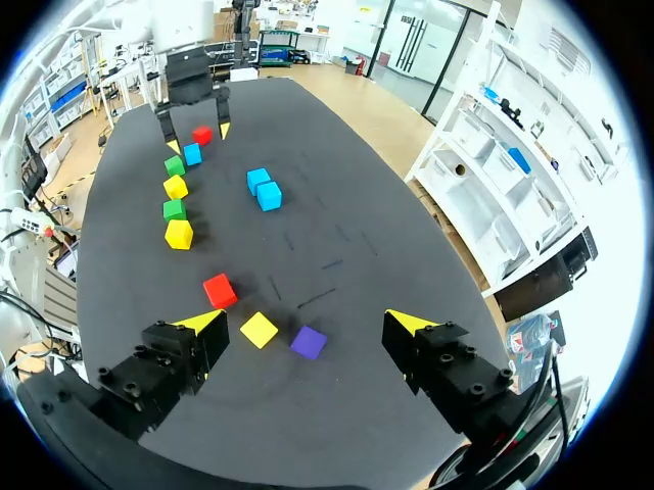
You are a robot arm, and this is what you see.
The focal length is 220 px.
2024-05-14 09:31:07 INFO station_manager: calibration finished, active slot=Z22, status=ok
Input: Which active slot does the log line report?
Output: The log line reports the active slot as Z22.
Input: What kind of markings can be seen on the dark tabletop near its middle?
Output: Short dark lines
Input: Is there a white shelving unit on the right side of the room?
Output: Yes, there is.
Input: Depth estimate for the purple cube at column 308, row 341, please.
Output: The depth is 21.4 cm.
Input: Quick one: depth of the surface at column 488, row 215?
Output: It's about 136.3 cm away.
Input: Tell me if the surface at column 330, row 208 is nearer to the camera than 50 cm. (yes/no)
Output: Yes
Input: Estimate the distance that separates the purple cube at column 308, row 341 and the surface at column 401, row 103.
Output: Approximately 360.6 cm.
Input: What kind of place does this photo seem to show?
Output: It shows an indoor robotics lab or workshop with a large dark table.
